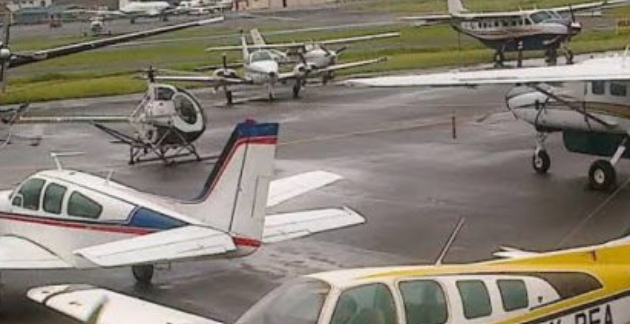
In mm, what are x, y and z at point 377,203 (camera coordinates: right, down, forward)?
(1144, 753, 21289)

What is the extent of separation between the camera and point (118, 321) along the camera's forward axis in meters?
11.1

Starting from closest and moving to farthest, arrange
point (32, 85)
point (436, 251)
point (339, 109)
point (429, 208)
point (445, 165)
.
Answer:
point (436, 251), point (429, 208), point (445, 165), point (339, 109), point (32, 85)

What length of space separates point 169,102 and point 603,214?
12.1 metres

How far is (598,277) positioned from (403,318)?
7.16ft

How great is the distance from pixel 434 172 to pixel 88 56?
52.4 m

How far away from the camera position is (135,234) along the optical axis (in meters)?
14.9

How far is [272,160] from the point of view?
14586 mm

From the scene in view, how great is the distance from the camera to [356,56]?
58741 millimetres

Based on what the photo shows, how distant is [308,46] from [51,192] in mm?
29569

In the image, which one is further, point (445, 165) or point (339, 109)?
point (339, 109)

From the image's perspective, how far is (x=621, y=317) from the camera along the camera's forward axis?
10.6 metres

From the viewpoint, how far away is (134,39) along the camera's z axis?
3627 cm

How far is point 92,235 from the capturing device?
15.2 metres

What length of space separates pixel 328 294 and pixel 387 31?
222 feet

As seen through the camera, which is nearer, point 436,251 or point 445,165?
point 436,251

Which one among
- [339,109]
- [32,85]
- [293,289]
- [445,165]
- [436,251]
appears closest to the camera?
[293,289]

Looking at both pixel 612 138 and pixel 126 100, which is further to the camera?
pixel 126 100

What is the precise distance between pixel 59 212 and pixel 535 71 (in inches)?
405

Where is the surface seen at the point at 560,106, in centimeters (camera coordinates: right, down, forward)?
(472, -106, 2236)

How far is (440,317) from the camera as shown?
956 centimetres

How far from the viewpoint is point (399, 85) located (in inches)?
842

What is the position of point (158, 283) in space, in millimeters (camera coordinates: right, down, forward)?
(-2141, 1660, 16210)
